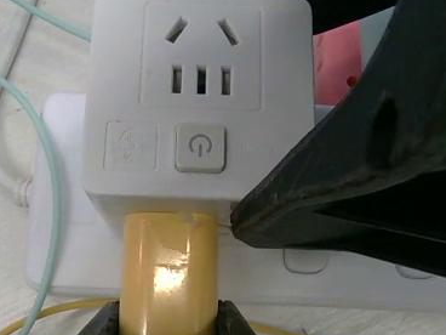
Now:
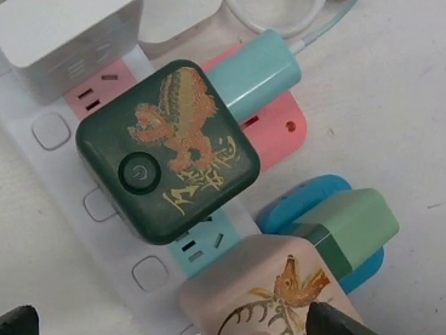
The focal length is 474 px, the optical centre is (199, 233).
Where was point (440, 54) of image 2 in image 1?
out of view
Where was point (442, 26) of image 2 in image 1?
out of view
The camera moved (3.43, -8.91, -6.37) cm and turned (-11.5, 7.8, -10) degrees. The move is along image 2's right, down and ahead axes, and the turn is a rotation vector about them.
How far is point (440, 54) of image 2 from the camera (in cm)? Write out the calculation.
Match in image 1: out of view, so can't triangulate
Depth ~ 29.4 cm
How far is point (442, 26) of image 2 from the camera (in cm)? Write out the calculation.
Match in image 1: out of view, so can't triangulate
Depth ~ 29.3 cm
